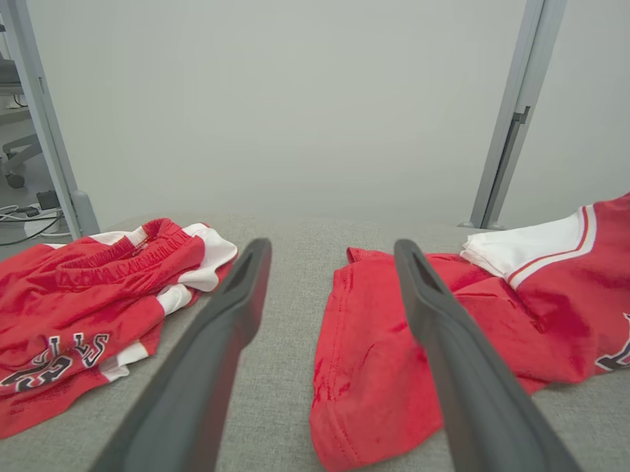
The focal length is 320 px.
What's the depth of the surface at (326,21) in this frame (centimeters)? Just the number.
58.3
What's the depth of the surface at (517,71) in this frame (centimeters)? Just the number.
57.1
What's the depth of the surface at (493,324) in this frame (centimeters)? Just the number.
22.2
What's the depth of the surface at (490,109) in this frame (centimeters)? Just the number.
60.9
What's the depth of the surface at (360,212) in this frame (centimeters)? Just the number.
76.0
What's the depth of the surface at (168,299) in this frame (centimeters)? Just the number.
26.1
